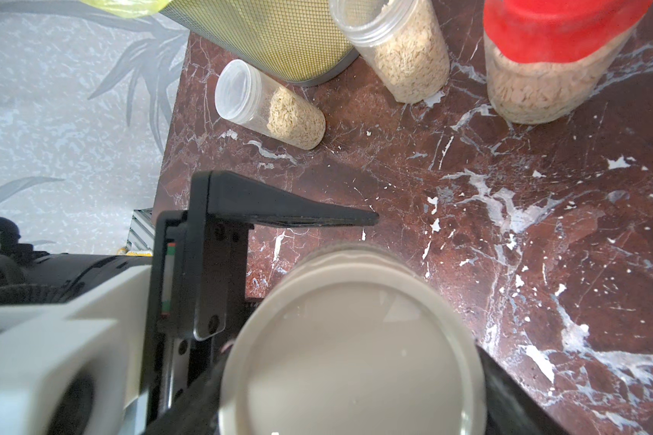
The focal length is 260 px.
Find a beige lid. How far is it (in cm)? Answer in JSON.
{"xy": [353, 357], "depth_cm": 7.9}
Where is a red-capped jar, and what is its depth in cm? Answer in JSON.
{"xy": [557, 24], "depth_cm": 11.5}
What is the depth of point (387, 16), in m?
0.17
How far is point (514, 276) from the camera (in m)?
0.23
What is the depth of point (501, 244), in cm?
23.2
